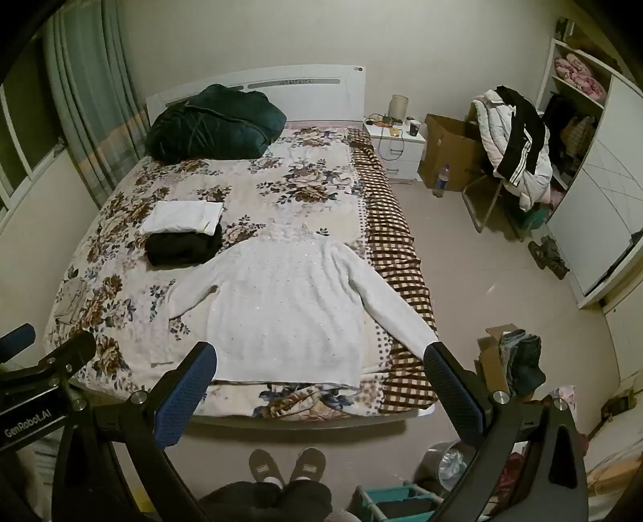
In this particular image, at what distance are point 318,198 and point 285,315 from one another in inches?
21.40

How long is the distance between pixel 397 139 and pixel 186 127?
1.397 m

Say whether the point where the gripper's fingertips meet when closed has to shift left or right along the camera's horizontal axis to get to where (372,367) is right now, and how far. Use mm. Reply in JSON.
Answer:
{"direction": "right", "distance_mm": 143}

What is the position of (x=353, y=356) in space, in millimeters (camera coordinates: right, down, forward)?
(90, 228, 634)

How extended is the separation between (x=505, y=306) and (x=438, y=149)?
4.045ft

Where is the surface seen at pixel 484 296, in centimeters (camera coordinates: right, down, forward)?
(102.5, 15.4, 128.4)

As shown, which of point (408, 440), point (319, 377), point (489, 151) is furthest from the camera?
point (489, 151)

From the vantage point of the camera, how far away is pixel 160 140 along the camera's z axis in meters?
1.148

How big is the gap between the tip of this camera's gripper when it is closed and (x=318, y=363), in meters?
0.540

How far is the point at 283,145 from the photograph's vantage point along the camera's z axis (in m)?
1.323

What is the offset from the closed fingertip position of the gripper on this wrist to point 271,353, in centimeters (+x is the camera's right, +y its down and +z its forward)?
(-13.3, 18.6, 51.1)

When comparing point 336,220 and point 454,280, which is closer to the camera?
point 336,220

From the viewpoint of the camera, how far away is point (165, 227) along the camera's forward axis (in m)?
0.721

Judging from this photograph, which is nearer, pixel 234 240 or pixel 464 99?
pixel 234 240

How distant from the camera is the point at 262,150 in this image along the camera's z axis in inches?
48.90

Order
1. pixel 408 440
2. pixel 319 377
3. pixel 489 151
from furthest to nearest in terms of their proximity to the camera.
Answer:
pixel 489 151 → pixel 408 440 → pixel 319 377

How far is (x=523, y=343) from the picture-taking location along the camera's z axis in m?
0.810

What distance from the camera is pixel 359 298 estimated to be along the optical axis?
723mm

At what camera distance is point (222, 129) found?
1.161 m

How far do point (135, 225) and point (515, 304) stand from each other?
2258 millimetres

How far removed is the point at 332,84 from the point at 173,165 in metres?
1.233

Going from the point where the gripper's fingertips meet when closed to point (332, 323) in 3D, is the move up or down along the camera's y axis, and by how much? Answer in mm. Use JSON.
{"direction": "down", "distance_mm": 109}

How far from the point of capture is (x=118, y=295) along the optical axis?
72.0 centimetres

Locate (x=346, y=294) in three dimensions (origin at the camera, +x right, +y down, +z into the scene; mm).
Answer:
(81, 67, 731)

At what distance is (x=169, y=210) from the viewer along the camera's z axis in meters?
0.783

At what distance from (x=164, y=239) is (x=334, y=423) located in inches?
32.17

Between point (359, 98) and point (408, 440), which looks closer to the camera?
point (408, 440)
